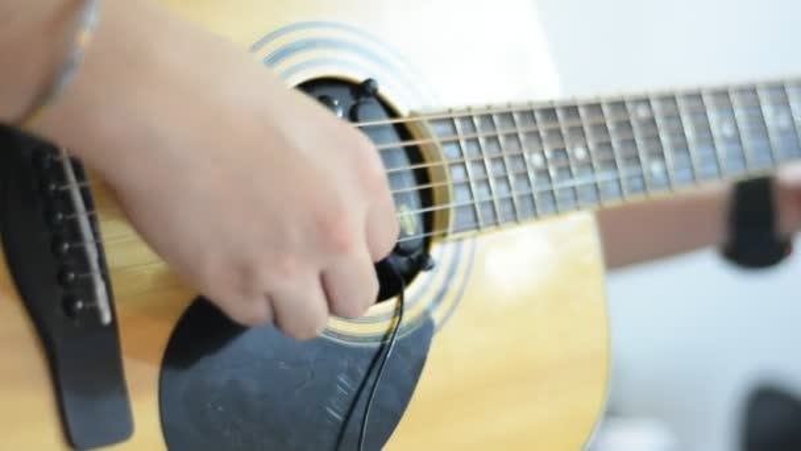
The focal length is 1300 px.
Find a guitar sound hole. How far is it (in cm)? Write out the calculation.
Position in the image: (397, 168)
Edges: (355, 83), (423, 268)
Apparent size = sqrt((423 - 355)**2 + (268 - 83)**2) = 197 px
Real size ~ 9.4 cm
Depth = focal length * real size / apparent size = 1300 * 9.4 / 197 = 62.0 cm
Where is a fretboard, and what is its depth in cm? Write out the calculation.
Position in the image: (611, 149)
Edges: (451, 170), (799, 120)
Apparent size = sqrt((799 - 451)**2 + (170 - 120)**2) = 352 px
Real size ~ 18.2 cm
Depth = focal length * real size / apparent size = 1300 * 18.2 / 352 = 67.2 cm
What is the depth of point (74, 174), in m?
0.537
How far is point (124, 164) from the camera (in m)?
0.483
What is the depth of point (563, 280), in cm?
69.3
